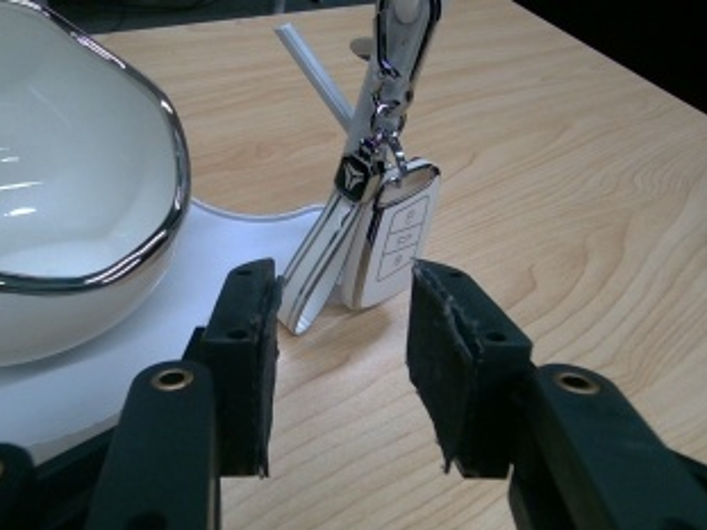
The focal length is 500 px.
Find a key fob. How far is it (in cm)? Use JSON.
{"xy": [387, 244], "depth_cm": 21.1}
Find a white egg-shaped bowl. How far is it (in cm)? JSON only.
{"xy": [3, 153], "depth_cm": 20.9}
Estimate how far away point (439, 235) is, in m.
0.30
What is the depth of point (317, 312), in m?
0.23
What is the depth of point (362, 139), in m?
0.19
